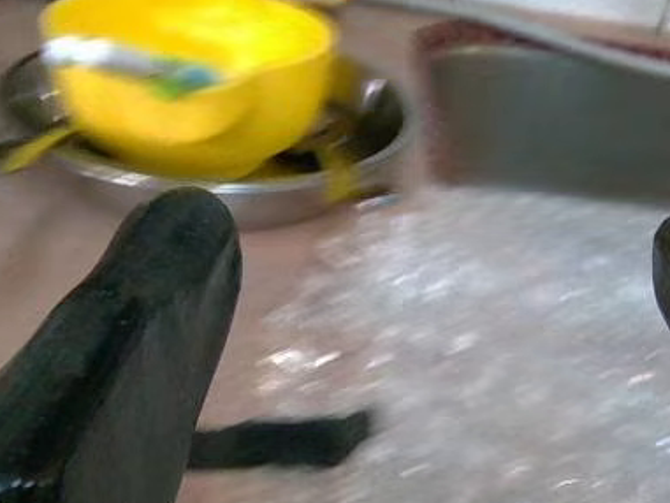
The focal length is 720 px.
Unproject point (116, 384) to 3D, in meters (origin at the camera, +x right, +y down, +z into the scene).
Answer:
(-0.020, 0.012, 0.067)

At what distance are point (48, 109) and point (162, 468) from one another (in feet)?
0.730

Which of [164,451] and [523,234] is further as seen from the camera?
[523,234]

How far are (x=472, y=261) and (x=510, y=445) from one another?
57mm

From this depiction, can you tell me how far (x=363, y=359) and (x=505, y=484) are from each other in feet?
0.155

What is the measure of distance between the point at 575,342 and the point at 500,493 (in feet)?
0.160

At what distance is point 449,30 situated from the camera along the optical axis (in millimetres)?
513

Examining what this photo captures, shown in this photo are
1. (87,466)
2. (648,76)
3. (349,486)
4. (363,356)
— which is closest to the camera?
(87,466)

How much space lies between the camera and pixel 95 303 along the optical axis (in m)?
0.075

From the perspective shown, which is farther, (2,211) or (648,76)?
(648,76)

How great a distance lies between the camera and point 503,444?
0.160 m

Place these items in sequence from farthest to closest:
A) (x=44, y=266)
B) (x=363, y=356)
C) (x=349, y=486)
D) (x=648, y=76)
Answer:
1. (x=648, y=76)
2. (x=44, y=266)
3. (x=363, y=356)
4. (x=349, y=486)

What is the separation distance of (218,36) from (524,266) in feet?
0.624

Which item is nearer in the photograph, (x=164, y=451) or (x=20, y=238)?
(x=164, y=451)

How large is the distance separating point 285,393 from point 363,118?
0.160m

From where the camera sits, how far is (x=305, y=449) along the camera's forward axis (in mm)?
170

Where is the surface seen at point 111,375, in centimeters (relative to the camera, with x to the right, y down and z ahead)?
(-2.0, 1.1, 6.7)

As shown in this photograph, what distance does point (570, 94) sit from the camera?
536mm

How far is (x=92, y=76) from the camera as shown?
22.6 centimetres

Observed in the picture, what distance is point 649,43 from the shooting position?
550 mm

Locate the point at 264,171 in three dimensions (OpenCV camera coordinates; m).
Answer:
(-0.027, -0.031, 0.278)

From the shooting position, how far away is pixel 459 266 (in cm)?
19.8

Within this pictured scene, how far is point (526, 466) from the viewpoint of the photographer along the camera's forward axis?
156mm
